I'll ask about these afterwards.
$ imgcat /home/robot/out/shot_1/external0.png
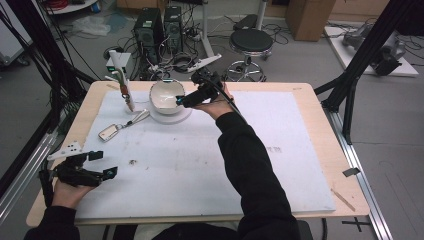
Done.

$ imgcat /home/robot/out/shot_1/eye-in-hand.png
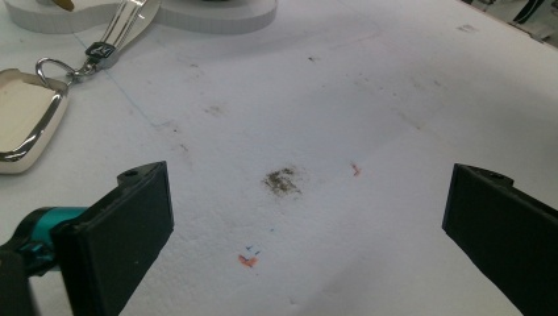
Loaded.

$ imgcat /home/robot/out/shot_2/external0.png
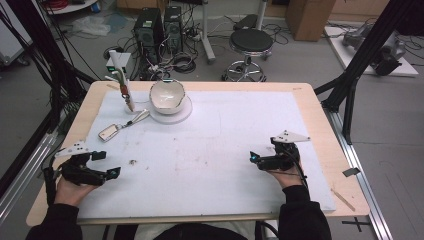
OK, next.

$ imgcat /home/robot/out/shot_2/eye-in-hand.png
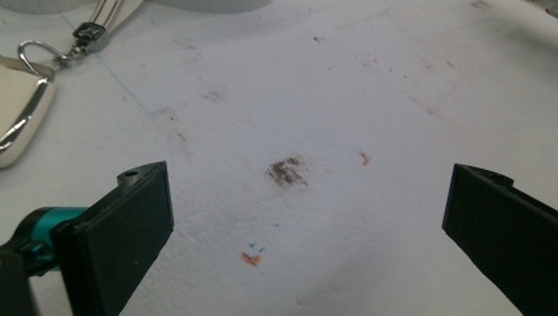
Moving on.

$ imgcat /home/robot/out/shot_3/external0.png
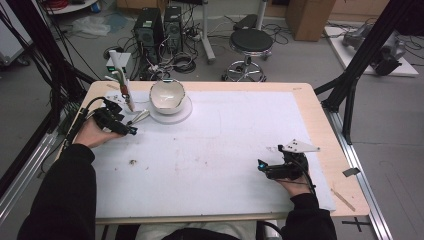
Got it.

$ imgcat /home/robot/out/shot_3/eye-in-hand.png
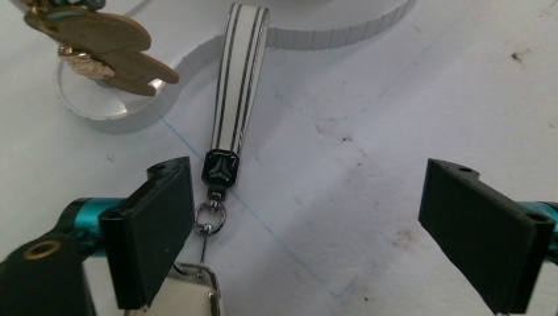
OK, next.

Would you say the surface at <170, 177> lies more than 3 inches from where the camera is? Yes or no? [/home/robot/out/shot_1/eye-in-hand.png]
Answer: Yes
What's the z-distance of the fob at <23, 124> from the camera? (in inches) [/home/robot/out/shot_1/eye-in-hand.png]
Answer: 6 inches
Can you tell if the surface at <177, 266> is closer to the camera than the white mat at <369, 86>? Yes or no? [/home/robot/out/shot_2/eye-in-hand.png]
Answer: Yes
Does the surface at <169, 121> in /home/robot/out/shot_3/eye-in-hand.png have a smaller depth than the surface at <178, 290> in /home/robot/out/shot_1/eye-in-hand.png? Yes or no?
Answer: No
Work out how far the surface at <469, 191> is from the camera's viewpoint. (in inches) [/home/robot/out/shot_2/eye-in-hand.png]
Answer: 3 inches
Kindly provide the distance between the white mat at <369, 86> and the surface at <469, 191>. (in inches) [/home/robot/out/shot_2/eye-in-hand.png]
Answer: 7 inches
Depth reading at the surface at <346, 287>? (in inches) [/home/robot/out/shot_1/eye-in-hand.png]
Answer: 6 inches
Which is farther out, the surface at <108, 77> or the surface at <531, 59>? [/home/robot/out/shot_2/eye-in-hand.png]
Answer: The surface at <531, 59>
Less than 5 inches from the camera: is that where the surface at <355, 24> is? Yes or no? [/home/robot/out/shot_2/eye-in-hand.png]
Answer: No
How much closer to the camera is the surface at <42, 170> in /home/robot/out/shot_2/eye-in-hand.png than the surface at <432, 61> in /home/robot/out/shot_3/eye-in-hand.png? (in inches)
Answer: 1 inch
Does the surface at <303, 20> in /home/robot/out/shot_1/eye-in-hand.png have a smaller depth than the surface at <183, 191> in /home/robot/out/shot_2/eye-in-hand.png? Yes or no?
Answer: No
